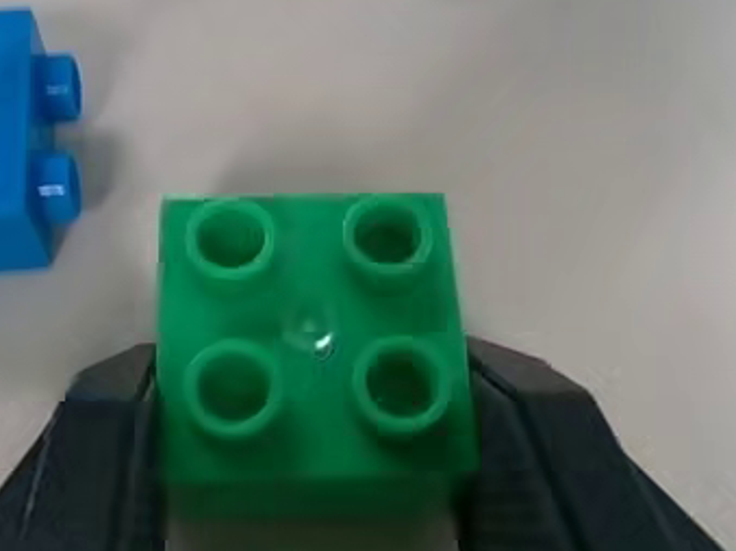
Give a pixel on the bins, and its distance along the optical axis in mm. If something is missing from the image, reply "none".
none

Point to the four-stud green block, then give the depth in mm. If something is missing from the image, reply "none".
(311, 339), 83 millimeters

